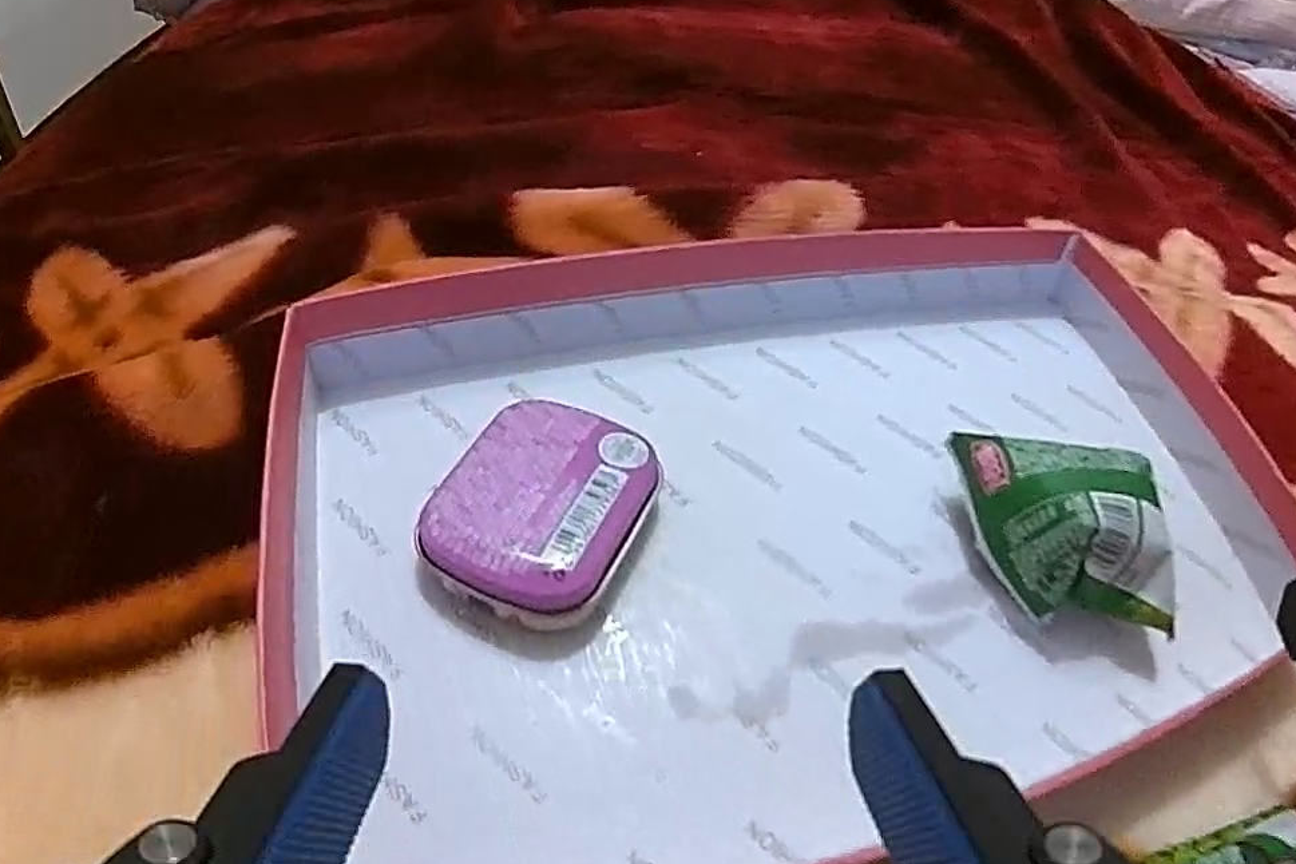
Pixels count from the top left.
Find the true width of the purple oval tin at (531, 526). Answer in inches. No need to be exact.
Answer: 2 inches
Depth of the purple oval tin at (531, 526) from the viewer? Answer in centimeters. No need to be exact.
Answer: 19 centimeters
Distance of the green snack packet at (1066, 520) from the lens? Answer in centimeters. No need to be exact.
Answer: 18 centimeters
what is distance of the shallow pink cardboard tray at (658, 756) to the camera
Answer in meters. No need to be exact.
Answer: 0.17 meters
